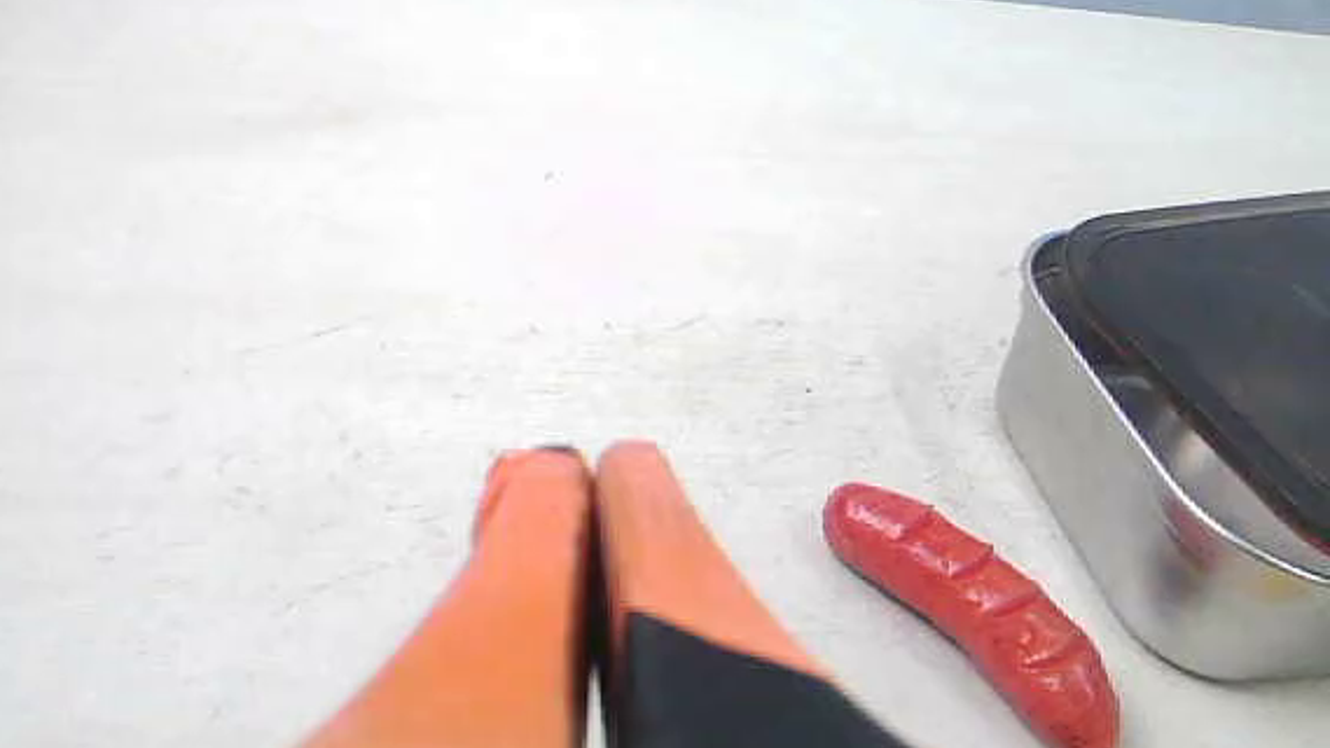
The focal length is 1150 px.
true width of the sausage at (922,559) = 2.7 cm.
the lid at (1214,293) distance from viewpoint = 35.6 cm.
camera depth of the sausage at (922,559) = 32.6 cm.
